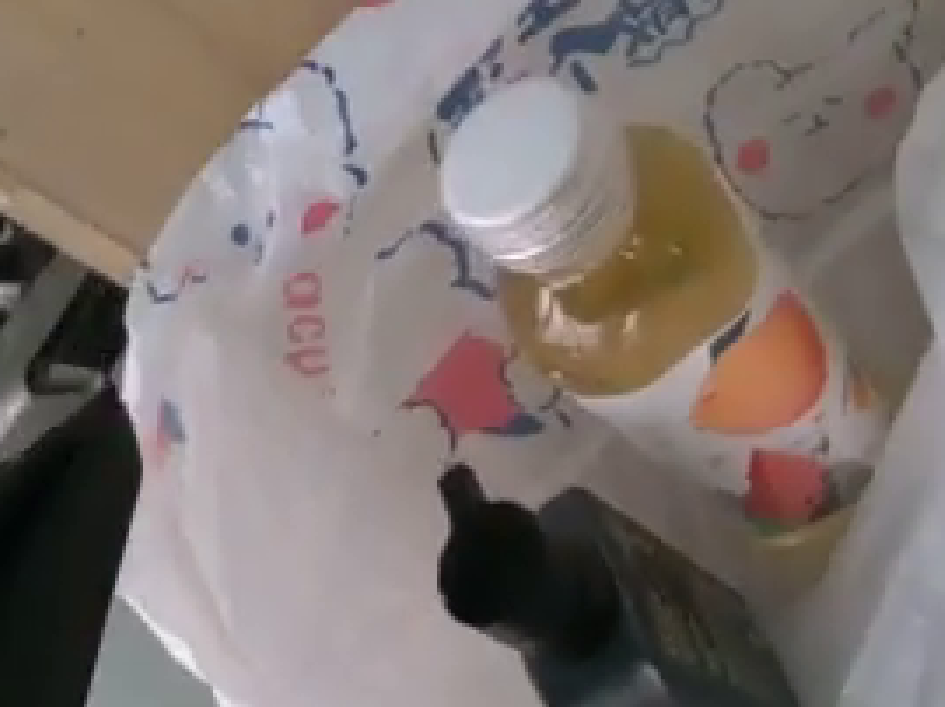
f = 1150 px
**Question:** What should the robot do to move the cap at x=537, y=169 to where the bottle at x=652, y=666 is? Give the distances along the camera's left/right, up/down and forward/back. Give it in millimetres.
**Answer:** 28 right / 110 down / 27 forward

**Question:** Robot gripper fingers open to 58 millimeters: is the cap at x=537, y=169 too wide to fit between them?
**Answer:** no

